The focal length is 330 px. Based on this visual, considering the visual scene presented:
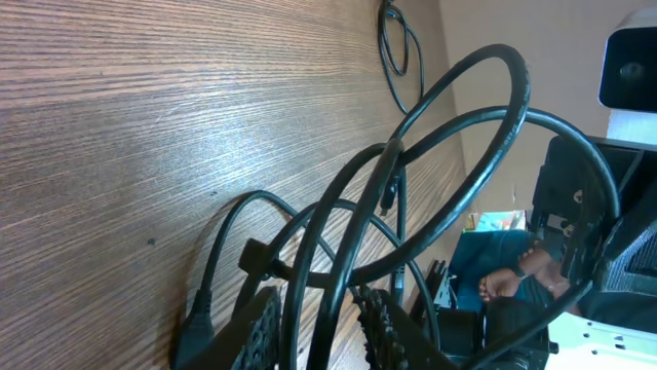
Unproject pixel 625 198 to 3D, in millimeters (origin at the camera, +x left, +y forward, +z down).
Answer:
(-140, 156, 6)

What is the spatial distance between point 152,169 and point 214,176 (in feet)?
0.13

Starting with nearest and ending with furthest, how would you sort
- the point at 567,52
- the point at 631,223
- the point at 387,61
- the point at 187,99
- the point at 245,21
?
the point at 631,223 → the point at 187,99 → the point at 245,21 → the point at 387,61 → the point at 567,52

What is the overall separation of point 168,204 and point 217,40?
0.12 meters

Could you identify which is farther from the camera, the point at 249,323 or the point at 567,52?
the point at 567,52

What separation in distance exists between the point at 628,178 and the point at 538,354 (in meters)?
0.30

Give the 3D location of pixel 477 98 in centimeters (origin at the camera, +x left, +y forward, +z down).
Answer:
(-37.6, 83.9, -22.3)

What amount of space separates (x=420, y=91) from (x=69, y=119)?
1.817ft

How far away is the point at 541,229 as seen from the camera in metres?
0.21

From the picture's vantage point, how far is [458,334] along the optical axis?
442mm

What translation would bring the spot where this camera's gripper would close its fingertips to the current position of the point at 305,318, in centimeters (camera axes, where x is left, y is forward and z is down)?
(1.9, 18.7, 7.8)

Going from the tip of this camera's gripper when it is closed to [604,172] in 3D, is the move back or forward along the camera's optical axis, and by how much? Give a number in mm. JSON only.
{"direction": "forward", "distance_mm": 37}

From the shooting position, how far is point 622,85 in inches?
6.40

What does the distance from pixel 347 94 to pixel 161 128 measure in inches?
9.21

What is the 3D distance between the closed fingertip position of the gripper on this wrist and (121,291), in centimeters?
12.5

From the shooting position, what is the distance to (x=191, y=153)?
20.4 centimetres

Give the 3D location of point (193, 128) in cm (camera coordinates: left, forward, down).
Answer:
(8.5, 20.7, -3.6)

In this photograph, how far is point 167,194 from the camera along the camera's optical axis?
0.19 m

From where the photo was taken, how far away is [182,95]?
0.20 meters

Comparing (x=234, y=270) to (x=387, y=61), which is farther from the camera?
(x=387, y=61)

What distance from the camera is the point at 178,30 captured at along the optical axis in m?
0.20

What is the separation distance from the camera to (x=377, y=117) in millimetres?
442

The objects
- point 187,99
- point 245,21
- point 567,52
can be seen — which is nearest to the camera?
point 187,99

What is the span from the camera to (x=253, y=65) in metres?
0.26

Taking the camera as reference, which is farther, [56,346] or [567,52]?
[567,52]

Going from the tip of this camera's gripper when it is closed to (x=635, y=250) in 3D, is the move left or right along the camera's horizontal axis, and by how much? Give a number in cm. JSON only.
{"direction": "right", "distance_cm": 12.3}

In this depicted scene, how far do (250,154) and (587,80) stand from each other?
2.622 ft
